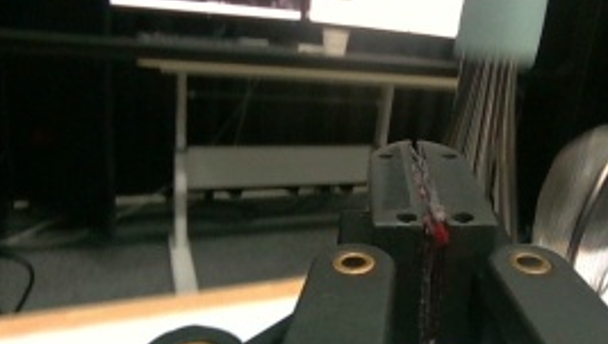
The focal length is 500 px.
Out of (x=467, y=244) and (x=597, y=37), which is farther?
(x=597, y=37)

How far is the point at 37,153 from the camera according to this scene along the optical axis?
1792 millimetres

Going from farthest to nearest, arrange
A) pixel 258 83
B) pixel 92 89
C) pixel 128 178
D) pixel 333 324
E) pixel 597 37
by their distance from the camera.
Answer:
pixel 128 178, pixel 258 83, pixel 92 89, pixel 597 37, pixel 333 324

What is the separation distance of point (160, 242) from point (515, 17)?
1.88 metres

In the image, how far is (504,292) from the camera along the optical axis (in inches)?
2.60

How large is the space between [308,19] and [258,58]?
595 mm

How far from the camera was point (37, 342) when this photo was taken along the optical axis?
1.383 ft

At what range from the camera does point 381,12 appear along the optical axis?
1.66 m

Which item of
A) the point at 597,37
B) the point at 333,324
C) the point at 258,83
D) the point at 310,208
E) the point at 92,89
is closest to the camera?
the point at 333,324

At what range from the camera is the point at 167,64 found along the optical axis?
1.24 m

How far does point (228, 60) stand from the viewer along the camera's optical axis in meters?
1.09

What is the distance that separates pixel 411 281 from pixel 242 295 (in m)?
0.46

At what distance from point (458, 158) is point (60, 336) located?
418 millimetres

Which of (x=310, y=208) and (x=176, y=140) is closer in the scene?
(x=176, y=140)

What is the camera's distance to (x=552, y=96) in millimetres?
1436

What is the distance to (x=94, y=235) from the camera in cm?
191.4

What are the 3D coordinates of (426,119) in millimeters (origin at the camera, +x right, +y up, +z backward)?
(586, 249, -2295)

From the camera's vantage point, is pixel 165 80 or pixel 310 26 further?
pixel 165 80

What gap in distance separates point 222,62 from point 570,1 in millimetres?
1052

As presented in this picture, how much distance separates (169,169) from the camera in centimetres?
207.9

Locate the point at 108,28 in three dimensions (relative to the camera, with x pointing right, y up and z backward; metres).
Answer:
(-0.534, 0.397, -1.439)

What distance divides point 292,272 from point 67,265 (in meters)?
0.73

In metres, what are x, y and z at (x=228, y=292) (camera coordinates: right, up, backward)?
(-0.076, -0.125, -0.527)
